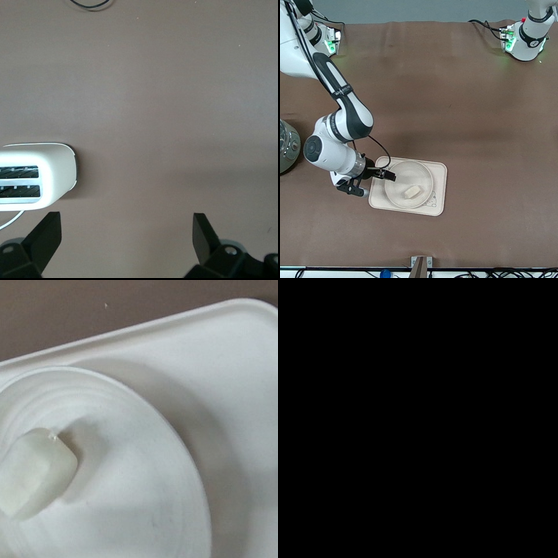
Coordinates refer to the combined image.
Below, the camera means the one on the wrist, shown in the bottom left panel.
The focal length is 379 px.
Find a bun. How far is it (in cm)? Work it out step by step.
Pixel: (32, 474)
Edge pixels: (8, 452), (55, 498)
Apparent size = √((55 − 8)² + (498 − 452)²) = 66 px
Physical size ≈ 4.6 cm
Distance from the camera = focal length × physical size ÷ apparent size = 379 × 4.6 ÷ 66 = 26.4 cm
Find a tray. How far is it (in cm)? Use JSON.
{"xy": [262, 424], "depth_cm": 21.5}
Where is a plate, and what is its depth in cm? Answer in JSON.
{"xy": [135, 540], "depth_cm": 26.8}
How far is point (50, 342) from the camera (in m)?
0.27
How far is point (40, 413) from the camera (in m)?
0.28
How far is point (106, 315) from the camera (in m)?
0.24
